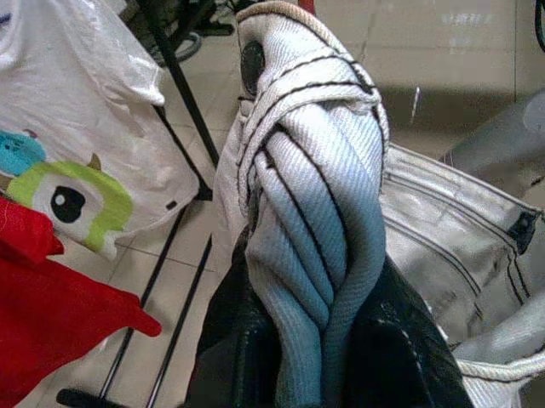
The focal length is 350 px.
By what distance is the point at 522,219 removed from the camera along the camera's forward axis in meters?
0.272

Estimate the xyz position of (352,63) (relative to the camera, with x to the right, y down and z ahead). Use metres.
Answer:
(0.015, -0.028, 0.067)

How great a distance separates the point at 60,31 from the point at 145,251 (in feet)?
2.341

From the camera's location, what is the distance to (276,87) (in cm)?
6.8

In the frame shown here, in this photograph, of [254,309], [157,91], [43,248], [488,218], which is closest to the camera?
[254,309]

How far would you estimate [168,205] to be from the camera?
900 millimetres

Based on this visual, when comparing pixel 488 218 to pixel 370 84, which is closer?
pixel 370 84

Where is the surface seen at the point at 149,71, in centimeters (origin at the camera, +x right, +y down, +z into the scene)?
(-22.7, -24.5, 62.5)

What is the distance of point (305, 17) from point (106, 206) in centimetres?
80.8

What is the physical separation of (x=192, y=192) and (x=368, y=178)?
91.6 cm

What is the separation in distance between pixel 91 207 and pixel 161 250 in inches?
13.79

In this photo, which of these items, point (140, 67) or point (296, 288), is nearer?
point (296, 288)

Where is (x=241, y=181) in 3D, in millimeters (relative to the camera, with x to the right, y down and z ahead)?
(-7, -5, 73)

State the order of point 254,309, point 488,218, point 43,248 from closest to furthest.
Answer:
point 254,309, point 488,218, point 43,248

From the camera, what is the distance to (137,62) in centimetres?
60.5

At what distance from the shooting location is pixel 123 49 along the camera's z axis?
1.886 ft

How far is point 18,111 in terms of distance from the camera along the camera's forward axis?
0.569 metres

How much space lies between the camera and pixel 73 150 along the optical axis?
664mm

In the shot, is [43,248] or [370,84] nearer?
[370,84]

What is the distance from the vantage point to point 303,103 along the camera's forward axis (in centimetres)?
6.3

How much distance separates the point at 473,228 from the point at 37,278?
587mm

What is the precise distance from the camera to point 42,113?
1.933 feet

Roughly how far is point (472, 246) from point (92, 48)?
1.957 ft
